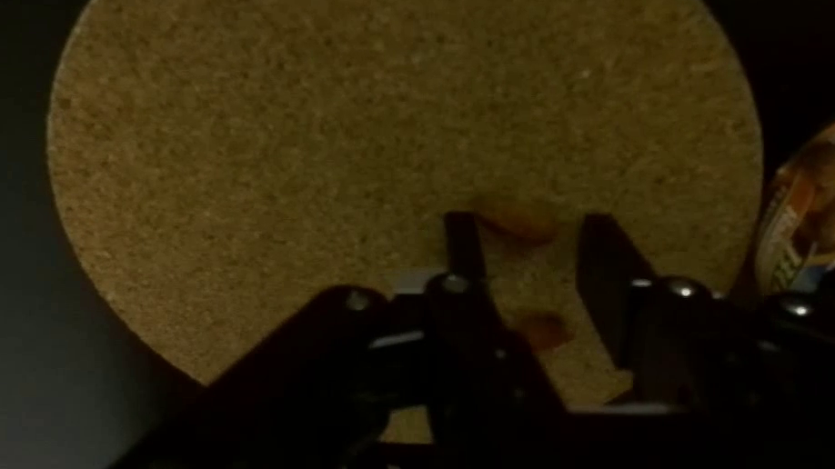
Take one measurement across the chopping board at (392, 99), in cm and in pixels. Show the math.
True span: about 15.9 cm
Opposite edges: (48, 162), (726, 40)
Span in the image = sqrt((726 - 48)^2 + (162 - 40)^2) = 689 px
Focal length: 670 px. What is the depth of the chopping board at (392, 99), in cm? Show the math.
Distance = focal length * true span / span in the image = 670 * 15.9 / 689 = 15.5 cm
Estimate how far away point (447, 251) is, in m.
0.149
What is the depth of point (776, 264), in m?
0.156
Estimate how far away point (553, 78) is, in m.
0.144
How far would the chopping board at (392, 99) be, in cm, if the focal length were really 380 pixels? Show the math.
Distance = focal length * true span / span in the image = 380 * 15.9 / 689 = 8.8 cm
